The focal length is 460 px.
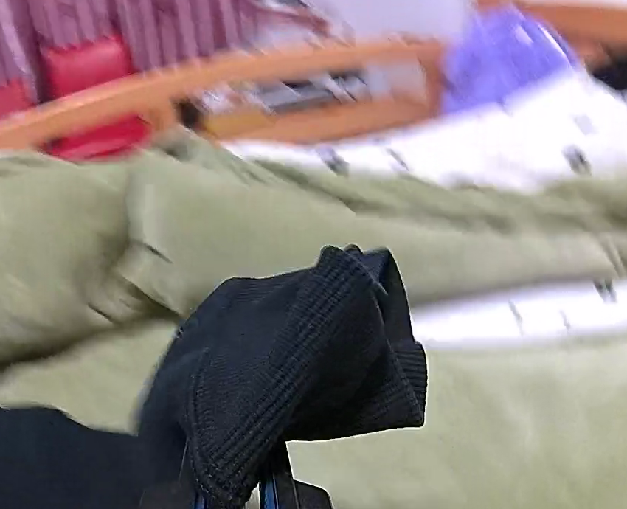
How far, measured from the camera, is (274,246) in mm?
425

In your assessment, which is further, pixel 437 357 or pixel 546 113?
pixel 546 113

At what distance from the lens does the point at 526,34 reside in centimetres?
86.3

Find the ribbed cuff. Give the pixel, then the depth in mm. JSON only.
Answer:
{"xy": [299, 376], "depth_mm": 102}

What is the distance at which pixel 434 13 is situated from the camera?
1.282 meters

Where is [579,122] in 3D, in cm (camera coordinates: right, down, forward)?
(35.3, -18.5, 50.9)

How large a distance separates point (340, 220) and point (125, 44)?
5.841 ft

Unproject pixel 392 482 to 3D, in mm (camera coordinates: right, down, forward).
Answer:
(60, 154, 286)

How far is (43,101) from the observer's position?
171.0 centimetres

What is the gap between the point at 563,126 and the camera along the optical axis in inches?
20.43

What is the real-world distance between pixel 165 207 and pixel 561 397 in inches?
17.01

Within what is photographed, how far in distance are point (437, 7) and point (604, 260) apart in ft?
3.742

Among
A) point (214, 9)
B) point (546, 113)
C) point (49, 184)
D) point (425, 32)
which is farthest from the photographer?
point (214, 9)

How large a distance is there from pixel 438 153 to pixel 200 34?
6.024ft

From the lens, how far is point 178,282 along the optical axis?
445mm

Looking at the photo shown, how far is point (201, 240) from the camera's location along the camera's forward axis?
1.449 ft

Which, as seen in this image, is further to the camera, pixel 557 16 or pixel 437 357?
pixel 557 16

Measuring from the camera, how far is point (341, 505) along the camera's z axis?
27.2 cm
